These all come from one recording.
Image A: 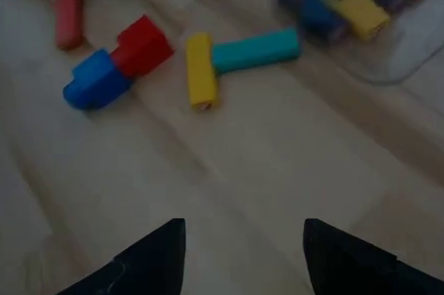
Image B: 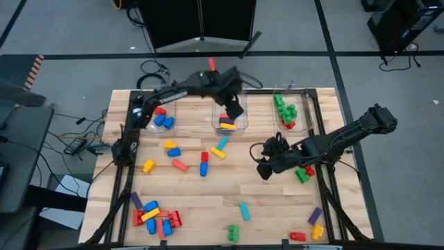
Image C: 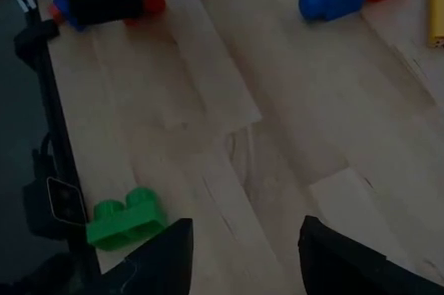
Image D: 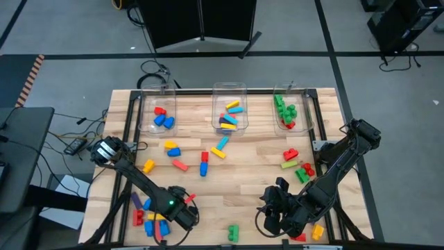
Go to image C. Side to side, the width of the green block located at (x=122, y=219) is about 4.2 centimetres.
